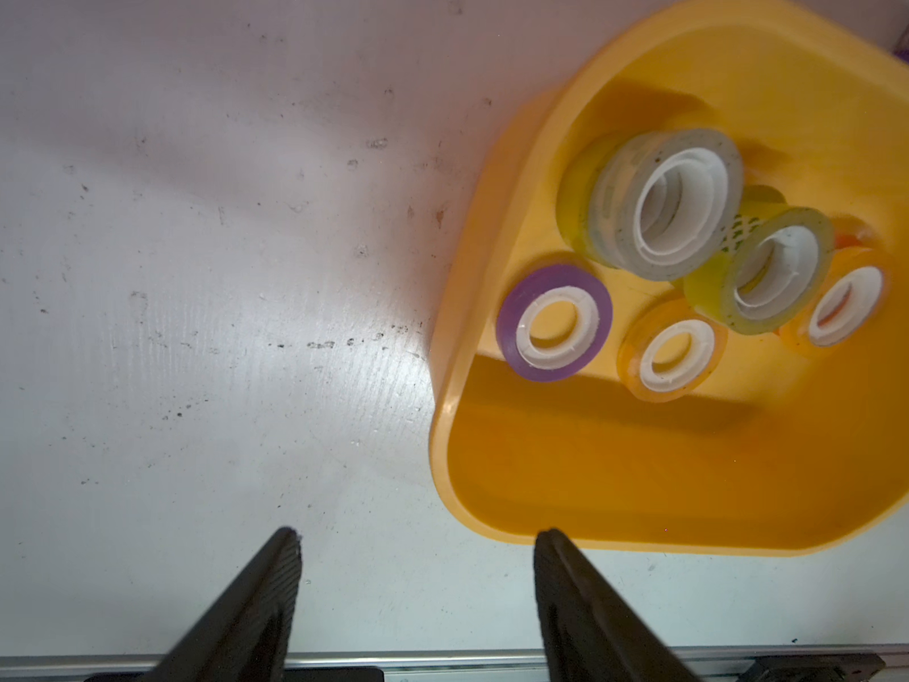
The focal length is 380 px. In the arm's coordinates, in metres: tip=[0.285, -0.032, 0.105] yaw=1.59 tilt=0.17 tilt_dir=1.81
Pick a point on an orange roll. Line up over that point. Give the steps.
Orange roll: at (847, 302)
Going straight down, the gripper lands at: (379, 362)
Gap right in the image ≈ 0.240 m
Gap up in the image ≈ 0.018 m
Image right, in the arm's axes = (cos(yaw), sin(yaw)) = (cos(1.59), sin(1.59)) = (-0.019, 1.000)
Image up, in the arm's axes = (-sin(yaw), cos(yaw)) = (-1.000, -0.019)
Move = gap right × image right + gap up × image up = 0.240 × (-0.019, 1.000) + 0.018 × (-1.000, -0.019) = (-0.023, 0.240) m
Target = tip + move = (0.285, -0.032) + (-0.023, 0.240) = (0.262, 0.208) m
Length of the move = √((-0.023)² + 0.240²) = 0.241 m
Lined up already (within 0.02 m)? 0.241 ≥ 0.02, so no
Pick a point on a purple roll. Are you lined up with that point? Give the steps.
Purple roll: at (559, 282)
Going straight down, the gripper lands at: (379, 362)
Gap right in the image ≈ 0.080 m
Gap up in the image ≈ 0.035 m
Image right, in the arm's axes = (cos(yaw), sin(yaw)) = (cos(1.59), sin(1.59)) = (-0.019, 1.000)
Image up, in the arm's axes = (-sin(yaw), cos(yaw)) = (-1.000, -0.019)
Move = gap right × image right + gap up × image up = 0.080 × (-0.019, 1.000) + 0.035 × (-1.000, -0.019) = (-0.037, 0.079) m
Target = tip + move = (0.285, -0.032) + (-0.037, 0.079) = (0.248, 0.047) m
Length of the move = √((-0.037)² + 0.079²) = 0.087 m
Lined up (within 0.02 m)? 0.087 ≥ 0.02, so no
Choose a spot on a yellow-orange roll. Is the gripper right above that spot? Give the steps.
Yellow-orange roll: at (658, 385)
Going straight down, the gripper lands at: (379, 362)
Gap right in the image ≈ 0.146 m
Gap up in the image ≈ -0.021 m
Image right, in the arm's axes = (cos(yaw), sin(yaw)) = (cos(1.59), sin(1.59)) = (-0.019, 1.000)
Image up, in the arm's axes = (-sin(yaw), cos(yaw)) = (-1.000, -0.019)
Move = gap right × image right + gap up × image up = 0.146 × (-0.019, 1.000) + (-0.021) × (-1.000, -0.019) = (0.018, 0.146) m
Target = tip + move = (0.285, -0.032) + (0.018, 0.146) = (0.303, 0.114) m
Length of the move = √(0.018² + 0.146²) = 0.147 m
Lined up (within 0.02 m)? 0.147 ≥ 0.02, so no
